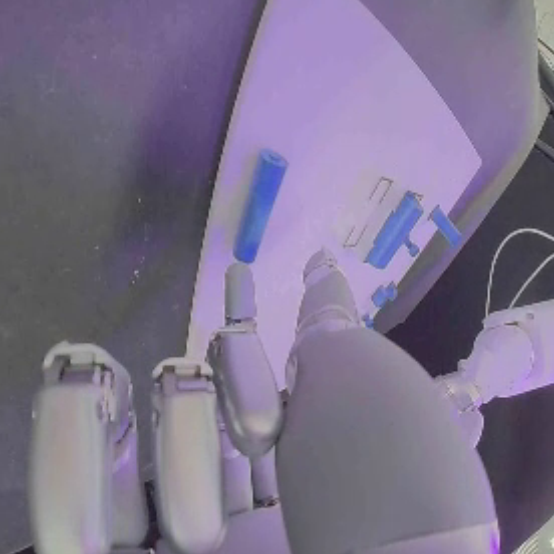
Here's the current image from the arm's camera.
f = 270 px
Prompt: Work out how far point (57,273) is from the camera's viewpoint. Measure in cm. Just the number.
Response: 10.1

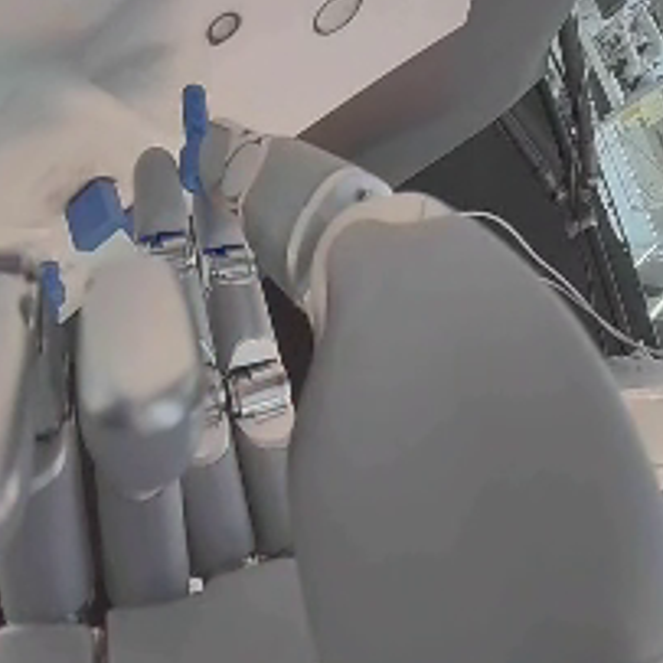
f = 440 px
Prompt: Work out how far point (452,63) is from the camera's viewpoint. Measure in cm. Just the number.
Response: 30.0

